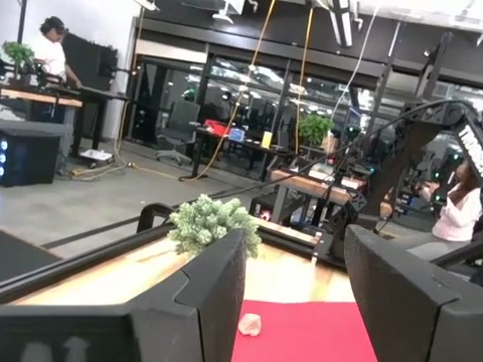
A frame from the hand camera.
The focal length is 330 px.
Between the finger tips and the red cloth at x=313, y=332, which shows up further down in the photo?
The red cloth at x=313, y=332 is further down in the photo.

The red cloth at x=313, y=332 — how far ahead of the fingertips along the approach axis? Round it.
The red cloth at x=313, y=332 is 11 inches ahead.

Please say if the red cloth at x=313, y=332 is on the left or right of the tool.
Right, that's it.

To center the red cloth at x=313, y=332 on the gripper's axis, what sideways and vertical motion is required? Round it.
Go 2 inches to the right and 12 inches down.

